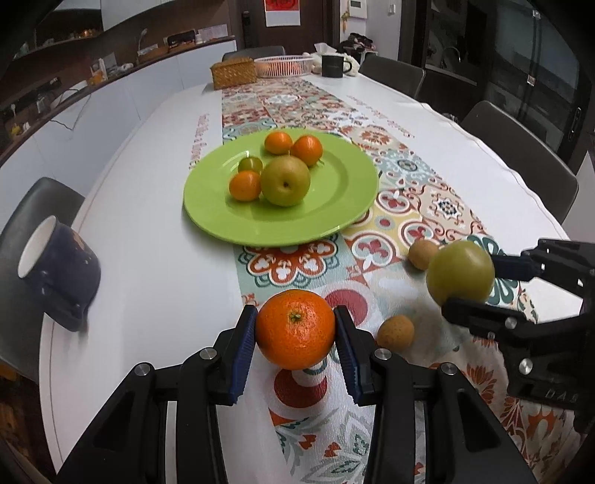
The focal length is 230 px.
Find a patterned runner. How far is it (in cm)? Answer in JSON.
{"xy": [358, 267], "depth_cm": 18.7}
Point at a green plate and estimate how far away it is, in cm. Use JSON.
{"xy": [344, 180], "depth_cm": 24.3}
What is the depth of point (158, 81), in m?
1.144
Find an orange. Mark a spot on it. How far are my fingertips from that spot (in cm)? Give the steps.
Where the fingertips would meet: pixel (294, 313), depth ≈ 13.1 cm
Orange: pixel (296, 321), depth ≈ 10.0 cm
Ahead = object depth − fingertip depth = 10.0 − 13.1 = -3.1 cm
Right of the fingertips ≈ 0.1 cm
Down from the fingertips ≈ -0.4 cm
Distance = √(ahead² + right² + down²) = √((-3.1)² + 0.1² + (-0.4)²) = 3.1 cm
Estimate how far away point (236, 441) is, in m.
0.111
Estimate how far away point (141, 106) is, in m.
1.232
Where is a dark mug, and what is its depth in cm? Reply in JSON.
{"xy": [333, 64], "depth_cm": 62.7}
